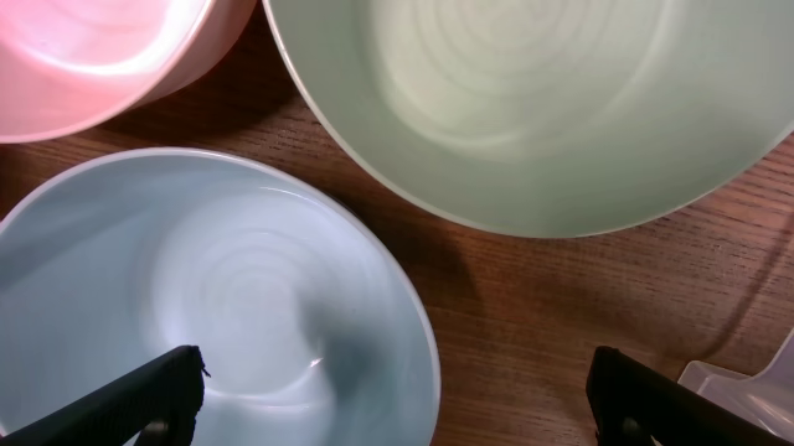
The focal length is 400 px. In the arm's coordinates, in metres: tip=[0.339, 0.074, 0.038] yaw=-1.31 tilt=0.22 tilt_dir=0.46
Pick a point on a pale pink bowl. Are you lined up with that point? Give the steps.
Pale pink bowl: at (97, 55)
Where the gripper would land: (397, 328)
Gap right in the picture ≈ -0.097 m
Gap up in the picture ≈ 0.076 m
Picture right, in the arm's axes = (cos(yaw), sin(yaw)) = (cos(-1.31), sin(-1.31)) = (0.258, -0.966)
Picture up, in the arm's axes = (-sin(yaw), cos(yaw)) = (0.966, 0.258)
Move = gap right * picture right + gap up * picture up = -0.097 * (0.258, -0.966) + 0.076 * (0.966, 0.258) = (0.048, 0.113) m
Target = tip + move = (0.339, 0.074) + (0.048, 0.113) = (0.387, 0.187) m
Distance to move = sqrt(0.048^2 + 0.113^2) = 0.123 m
Lined up (within 0.02 m)? 0.123 >= 0.02, so no
